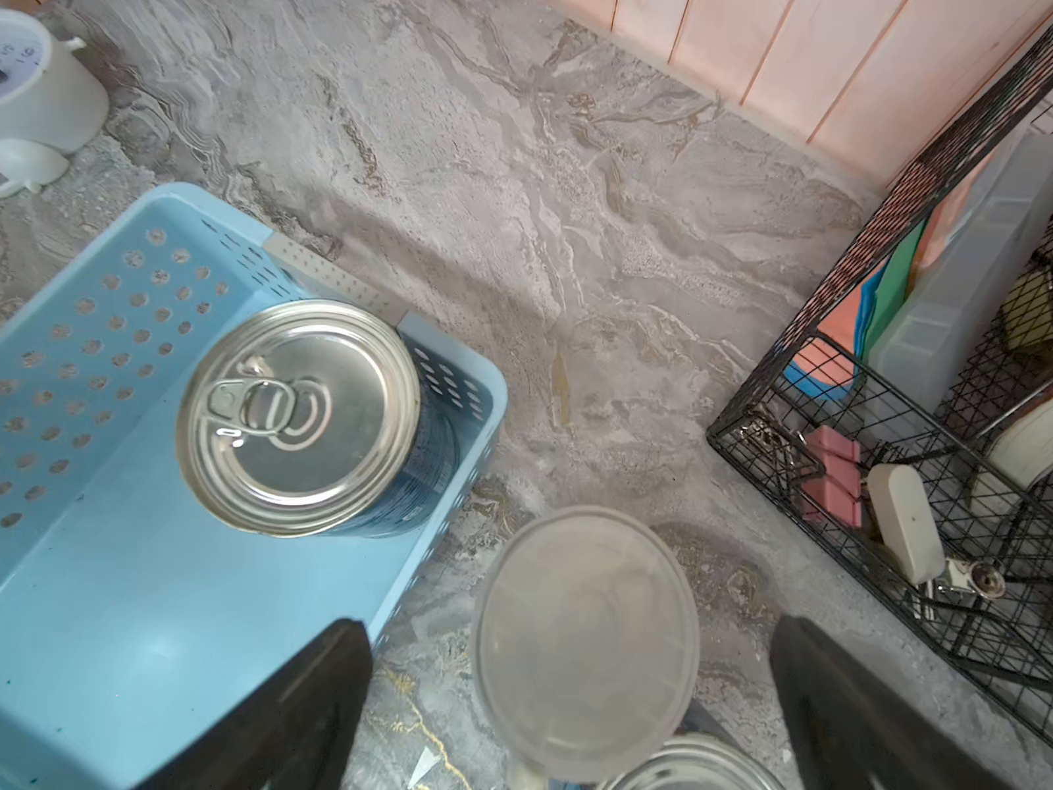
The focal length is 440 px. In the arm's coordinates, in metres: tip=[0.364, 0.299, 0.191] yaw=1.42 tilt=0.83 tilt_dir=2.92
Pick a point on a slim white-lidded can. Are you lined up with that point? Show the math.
Slim white-lidded can: at (588, 643)
Spot straight below the gripper: (573, 624)
Gap right in the image ≈ 0.005 m
Gap up in the image ≈ -0.004 m
Image right, in the arm's axes = (cos(yaw), sin(yaw)) = (cos(1.42), sin(1.42)) = (0.150, 0.989)
Image up, in the arm's axes = (-sin(yaw), cos(yaw)) = (-0.989, 0.150)
Move = gap right × image right + gap up × image up = 0.005 × (0.150, 0.989) + (-0.004) × (-0.989, 0.150) = (0.005, 0.004) m
Target = tip + move = (0.364, 0.299) + (0.005, 0.004) = (0.369, 0.303) m
Distance to move = √(0.005² + 0.004²) = 0.006 m
Lined up (within 0.02 m)? 0.006 < 0.02, so yes
